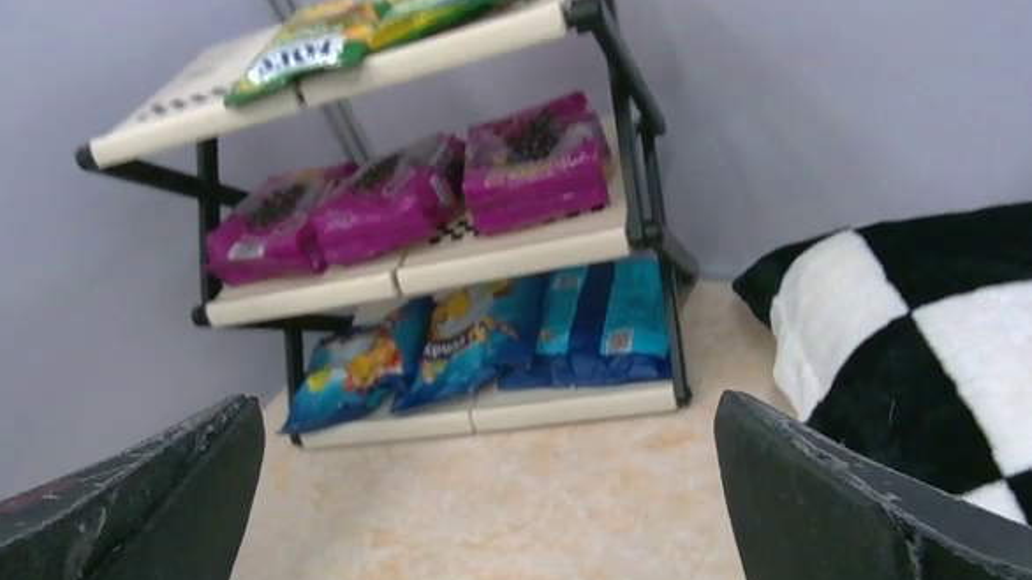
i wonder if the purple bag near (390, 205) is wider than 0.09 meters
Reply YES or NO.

YES

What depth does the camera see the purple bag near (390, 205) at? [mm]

It's about 721 millimeters away.

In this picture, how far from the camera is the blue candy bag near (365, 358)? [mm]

Somewhere near 920 millimeters.

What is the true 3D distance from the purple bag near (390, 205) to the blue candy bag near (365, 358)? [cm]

It's about 26.3 centimeters.

